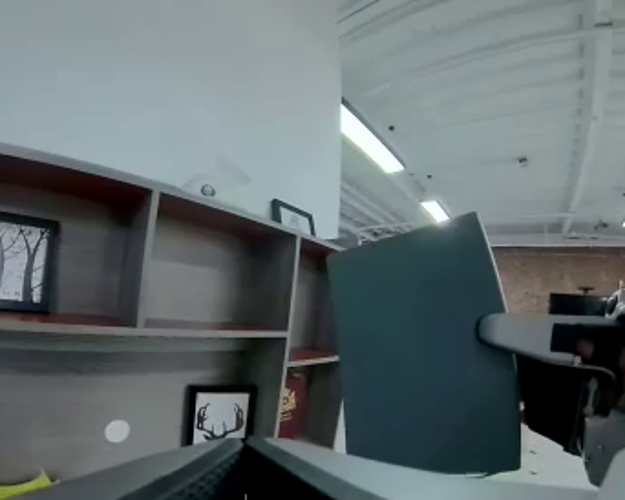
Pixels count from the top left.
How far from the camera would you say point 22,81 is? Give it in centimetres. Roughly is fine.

29 centimetres.

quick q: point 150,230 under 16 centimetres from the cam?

No.

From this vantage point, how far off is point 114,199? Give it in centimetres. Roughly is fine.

39 centimetres.

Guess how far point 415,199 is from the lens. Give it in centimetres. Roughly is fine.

398 centimetres.

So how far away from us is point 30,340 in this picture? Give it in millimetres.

269 millimetres.

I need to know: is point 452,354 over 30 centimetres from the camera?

No.

